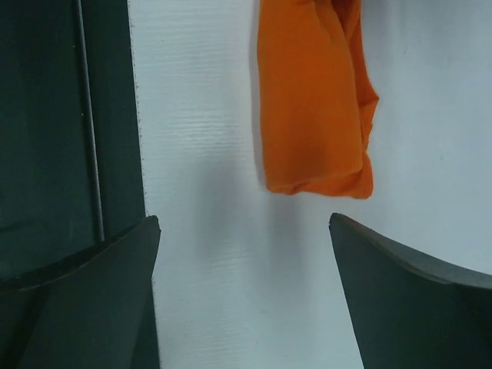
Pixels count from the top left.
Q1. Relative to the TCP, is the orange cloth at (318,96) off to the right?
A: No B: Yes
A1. B

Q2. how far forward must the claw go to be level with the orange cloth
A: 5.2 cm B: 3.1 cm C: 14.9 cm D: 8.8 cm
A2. D

